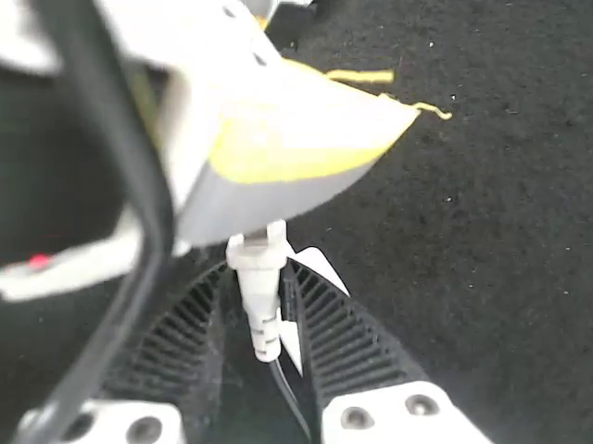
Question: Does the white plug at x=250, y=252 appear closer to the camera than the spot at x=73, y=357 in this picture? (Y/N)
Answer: Y

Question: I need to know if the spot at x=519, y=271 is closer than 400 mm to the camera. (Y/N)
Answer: Y

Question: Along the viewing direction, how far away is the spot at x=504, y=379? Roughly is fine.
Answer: 172 mm

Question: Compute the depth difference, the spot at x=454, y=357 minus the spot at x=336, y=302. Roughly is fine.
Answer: 66 mm

